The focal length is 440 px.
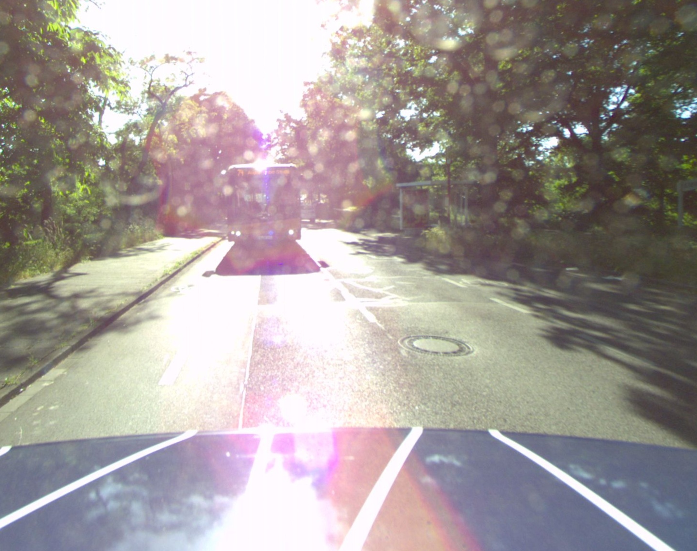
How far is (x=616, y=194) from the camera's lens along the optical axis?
22.4 meters

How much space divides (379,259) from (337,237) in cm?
858

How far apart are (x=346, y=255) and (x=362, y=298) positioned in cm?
627

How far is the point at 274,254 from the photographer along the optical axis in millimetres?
14234

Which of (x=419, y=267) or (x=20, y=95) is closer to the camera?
(x=20, y=95)

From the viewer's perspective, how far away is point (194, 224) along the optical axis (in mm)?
27983

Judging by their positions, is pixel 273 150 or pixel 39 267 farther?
pixel 273 150

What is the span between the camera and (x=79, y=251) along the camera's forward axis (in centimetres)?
1098

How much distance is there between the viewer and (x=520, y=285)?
9.70 m

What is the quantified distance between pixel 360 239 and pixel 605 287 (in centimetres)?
1187

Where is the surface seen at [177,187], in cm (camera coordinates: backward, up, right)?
(-3639, 769, -1534)

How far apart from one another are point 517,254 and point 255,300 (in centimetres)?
799

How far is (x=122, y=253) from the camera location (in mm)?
13397

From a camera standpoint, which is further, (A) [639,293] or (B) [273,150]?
(B) [273,150]

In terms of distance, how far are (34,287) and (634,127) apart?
23808 mm

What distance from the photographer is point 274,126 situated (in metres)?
45.7

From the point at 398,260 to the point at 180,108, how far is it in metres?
18.0

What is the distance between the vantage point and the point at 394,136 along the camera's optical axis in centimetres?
2571

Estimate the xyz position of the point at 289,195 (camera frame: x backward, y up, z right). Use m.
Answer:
(-15.94, 2.95, -2.26)

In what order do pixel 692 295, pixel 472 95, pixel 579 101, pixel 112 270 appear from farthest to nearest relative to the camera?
pixel 579 101 → pixel 472 95 → pixel 112 270 → pixel 692 295

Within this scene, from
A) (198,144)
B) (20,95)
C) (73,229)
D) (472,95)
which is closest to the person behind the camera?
(20,95)

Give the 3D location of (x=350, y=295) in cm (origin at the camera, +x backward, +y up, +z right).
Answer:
(-828, -34, -4)

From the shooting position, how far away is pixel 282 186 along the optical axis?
15.1 metres
